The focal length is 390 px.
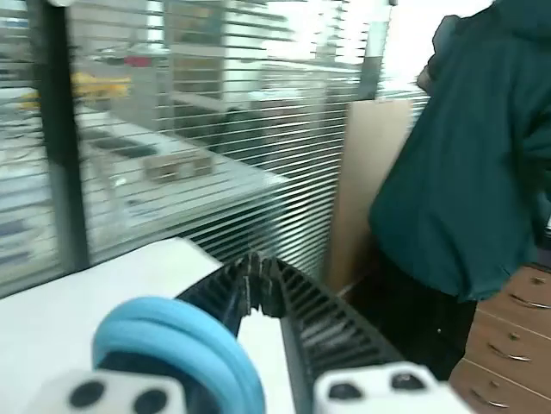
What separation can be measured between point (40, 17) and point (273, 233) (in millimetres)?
735

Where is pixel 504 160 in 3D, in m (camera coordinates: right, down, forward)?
(0.381, -0.080, 0.673)

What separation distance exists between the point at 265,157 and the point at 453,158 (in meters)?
0.455

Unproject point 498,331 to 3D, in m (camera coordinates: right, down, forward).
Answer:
(0.632, 0.367, 1.150)

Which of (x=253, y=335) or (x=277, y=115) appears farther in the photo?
(x=277, y=115)

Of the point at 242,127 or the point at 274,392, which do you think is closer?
the point at 274,392

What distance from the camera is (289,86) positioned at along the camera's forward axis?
3.198 ft

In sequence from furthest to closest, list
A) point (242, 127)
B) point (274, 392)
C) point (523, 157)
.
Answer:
point (242, 127) > point (523, 157) > point (274, 392)

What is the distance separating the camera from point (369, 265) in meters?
1.541

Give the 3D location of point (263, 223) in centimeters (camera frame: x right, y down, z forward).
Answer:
(-5.8, 4.6, 106.7)

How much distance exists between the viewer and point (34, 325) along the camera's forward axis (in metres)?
0.555

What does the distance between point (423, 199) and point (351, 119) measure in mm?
474

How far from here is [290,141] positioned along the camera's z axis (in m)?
1.038

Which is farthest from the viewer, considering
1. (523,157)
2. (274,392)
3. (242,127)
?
(242,127)

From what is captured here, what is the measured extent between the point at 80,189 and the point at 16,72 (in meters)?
0.193

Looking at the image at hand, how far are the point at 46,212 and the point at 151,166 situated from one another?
7.78 inches

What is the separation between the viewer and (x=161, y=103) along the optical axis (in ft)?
2.420

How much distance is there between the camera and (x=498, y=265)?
28.88 inches

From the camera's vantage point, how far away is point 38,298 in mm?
612

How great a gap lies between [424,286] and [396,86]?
2.555 feet

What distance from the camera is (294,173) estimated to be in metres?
1.087

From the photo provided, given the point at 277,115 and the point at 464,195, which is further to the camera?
the point at 277,115

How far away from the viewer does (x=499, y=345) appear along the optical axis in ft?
3.798
